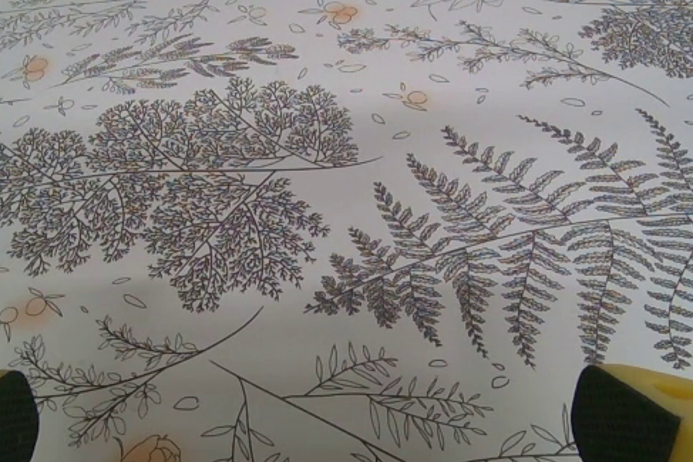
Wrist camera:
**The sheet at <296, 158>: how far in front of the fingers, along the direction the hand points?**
about 0.125 m

